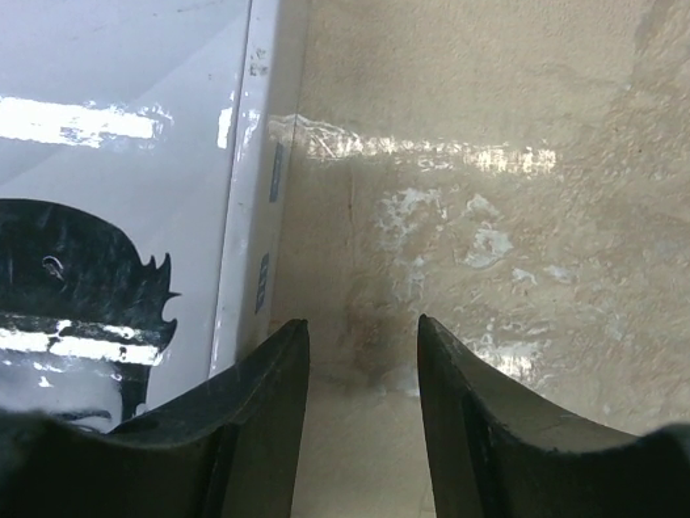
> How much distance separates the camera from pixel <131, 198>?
0.111m or so.
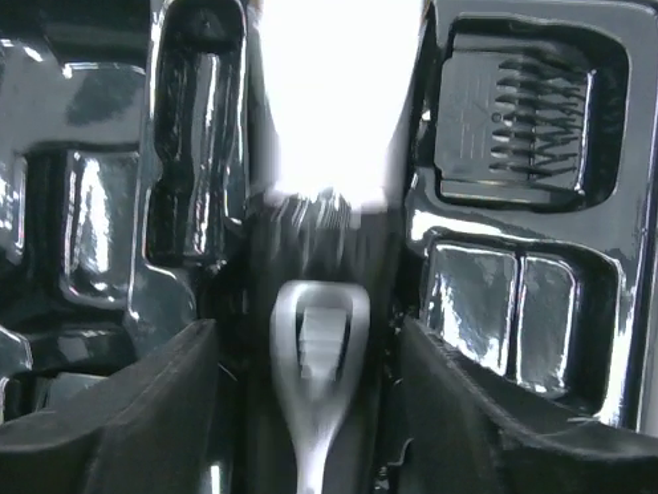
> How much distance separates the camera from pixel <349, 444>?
0.153m or so.
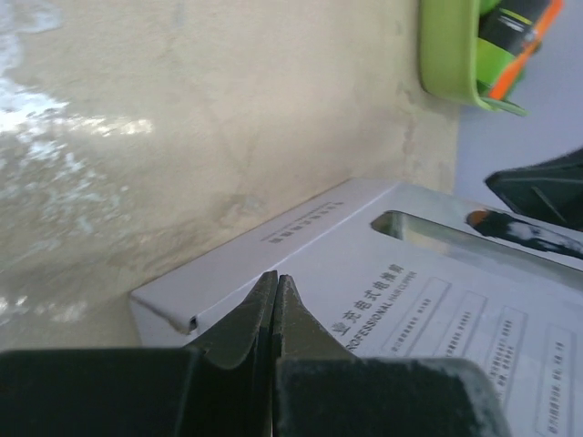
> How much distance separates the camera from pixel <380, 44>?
0.409m or so.
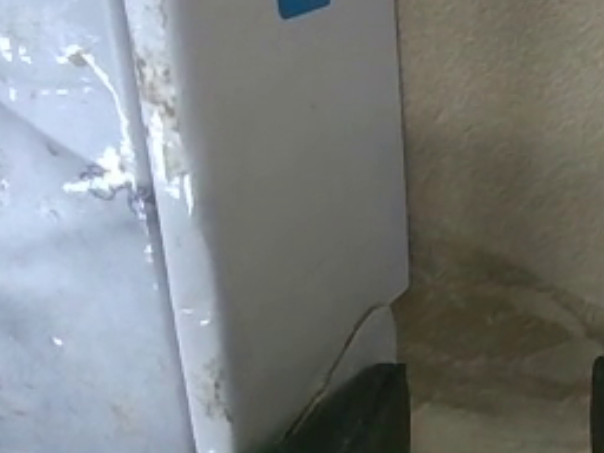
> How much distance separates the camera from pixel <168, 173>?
0.103m or so.
